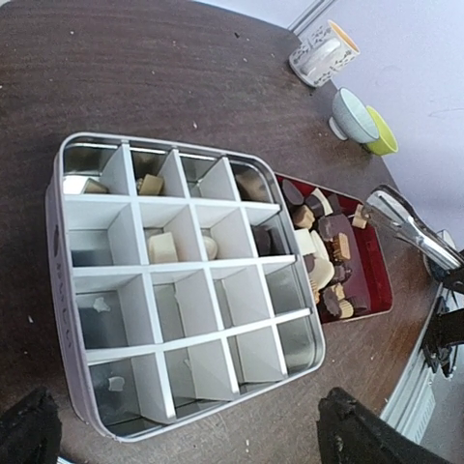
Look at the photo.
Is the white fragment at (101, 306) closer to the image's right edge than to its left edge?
no
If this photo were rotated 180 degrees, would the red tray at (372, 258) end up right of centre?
no
